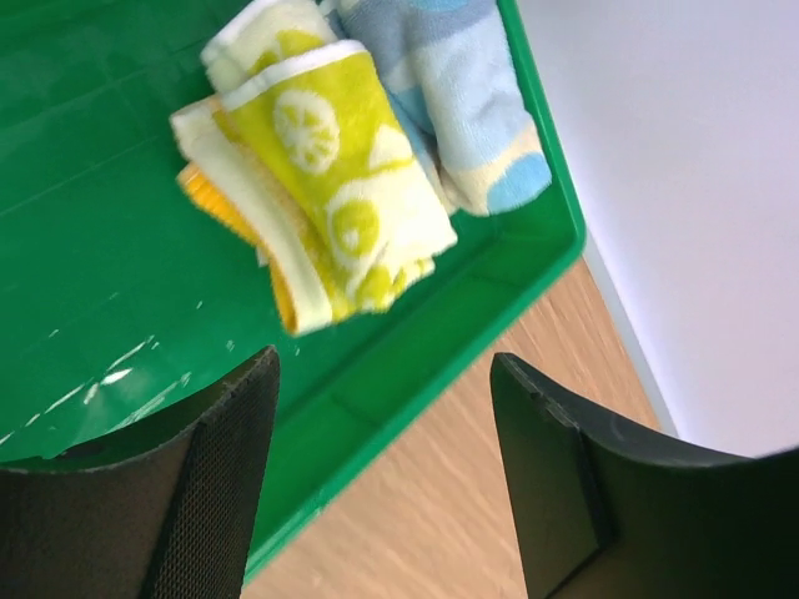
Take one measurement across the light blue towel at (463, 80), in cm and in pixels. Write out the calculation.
Physical span ≈ 5.8 cm
Endpoints: (409, 115), (509, 51)
Span in pixels = √((509 − 409)² + (115 − 51)²) = 119 px
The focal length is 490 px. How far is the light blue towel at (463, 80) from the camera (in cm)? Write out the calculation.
Depth = focal length × physical span / span in pixels = 490 × 5.8 / 119 = 23.9 cm
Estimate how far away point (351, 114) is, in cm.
20.2
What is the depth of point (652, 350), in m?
0.477
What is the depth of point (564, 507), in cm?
8.8
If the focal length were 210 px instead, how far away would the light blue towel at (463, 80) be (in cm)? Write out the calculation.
Depth = focal length × physical span / span in pixels = 210 × 5.8 / 119 = 10.2 cm
